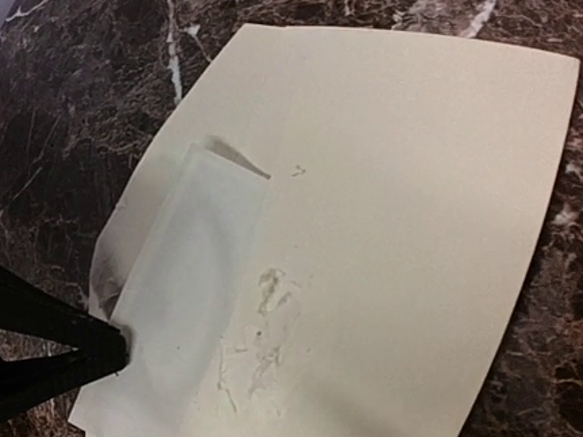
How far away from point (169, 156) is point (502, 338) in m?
0.144

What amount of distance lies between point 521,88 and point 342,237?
7.0cm

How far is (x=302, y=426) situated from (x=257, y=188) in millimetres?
81

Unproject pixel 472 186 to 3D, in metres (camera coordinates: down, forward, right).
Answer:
(-0.010, 0.123, 0.051)

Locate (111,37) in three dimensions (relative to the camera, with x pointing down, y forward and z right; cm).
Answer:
(-11.0, 24.9, -10.5)

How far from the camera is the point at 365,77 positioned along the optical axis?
15.0 centimetres

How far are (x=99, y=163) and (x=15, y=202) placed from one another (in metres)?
0.098

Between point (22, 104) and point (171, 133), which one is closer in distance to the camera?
point (171, 133)

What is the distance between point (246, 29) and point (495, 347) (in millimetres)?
154

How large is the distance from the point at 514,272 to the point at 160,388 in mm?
130

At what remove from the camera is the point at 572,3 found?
11.8cm

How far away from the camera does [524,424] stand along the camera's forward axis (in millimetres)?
101

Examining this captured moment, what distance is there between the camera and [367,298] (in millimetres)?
131

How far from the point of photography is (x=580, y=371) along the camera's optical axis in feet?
0.318

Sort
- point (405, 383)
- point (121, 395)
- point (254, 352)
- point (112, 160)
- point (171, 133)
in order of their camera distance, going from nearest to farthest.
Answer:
point (405, 383)
point (254, 352)
point (121, 395)
point (171, 133)
point (112, 160)

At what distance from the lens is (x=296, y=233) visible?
0.148 m

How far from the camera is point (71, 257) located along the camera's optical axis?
217 mm

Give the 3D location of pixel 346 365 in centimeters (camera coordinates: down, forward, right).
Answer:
(4.2, 12.8, 1.6)

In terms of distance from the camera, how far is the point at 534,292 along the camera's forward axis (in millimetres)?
108

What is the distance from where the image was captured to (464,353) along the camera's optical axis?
11.3 cm

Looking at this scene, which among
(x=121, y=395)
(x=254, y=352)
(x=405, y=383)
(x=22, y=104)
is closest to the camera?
(x=405, y=383)

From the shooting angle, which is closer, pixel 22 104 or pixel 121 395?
pixel 121 395

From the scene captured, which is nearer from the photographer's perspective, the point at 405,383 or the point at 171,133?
the point at 405,383
